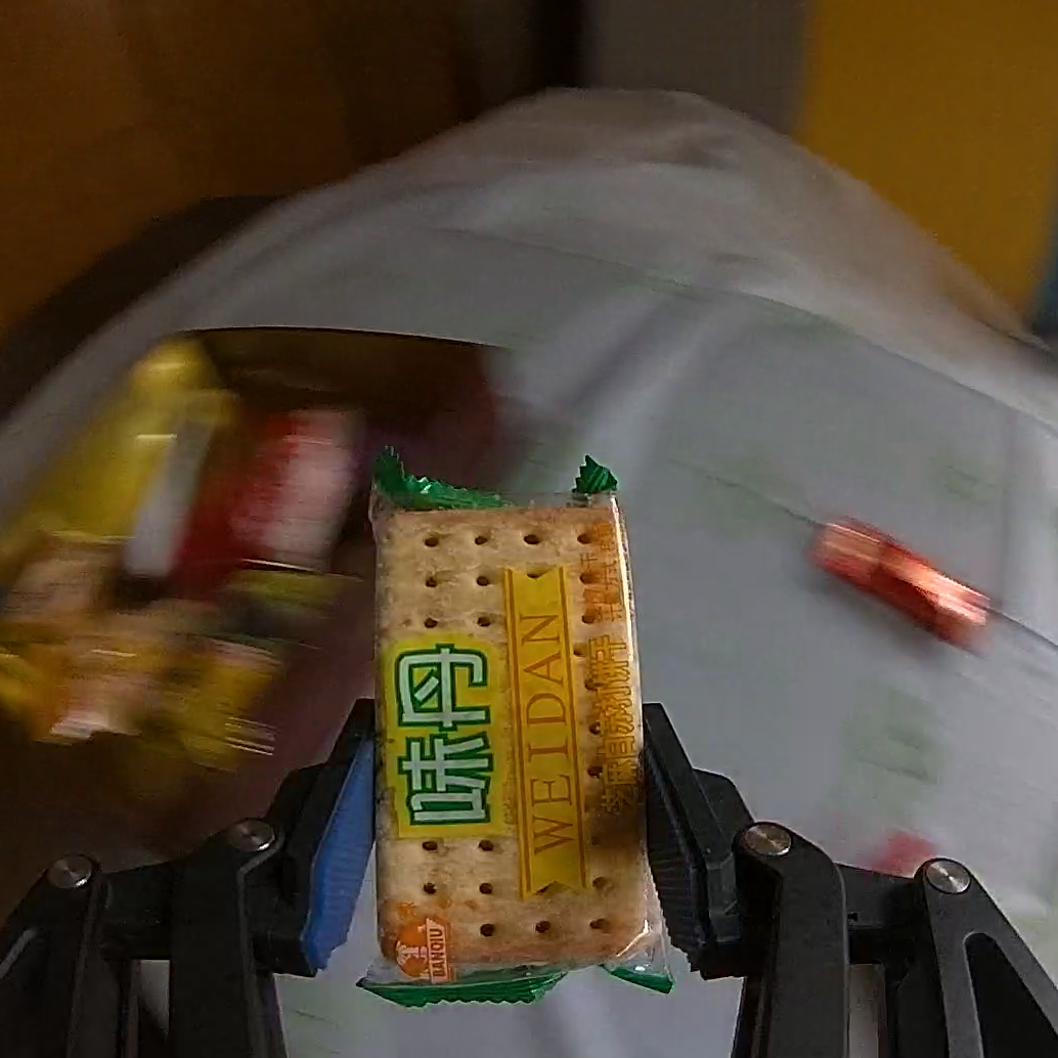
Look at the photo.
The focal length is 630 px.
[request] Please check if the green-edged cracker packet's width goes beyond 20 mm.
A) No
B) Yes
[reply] B
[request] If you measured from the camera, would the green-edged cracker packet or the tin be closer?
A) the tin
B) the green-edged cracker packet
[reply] B
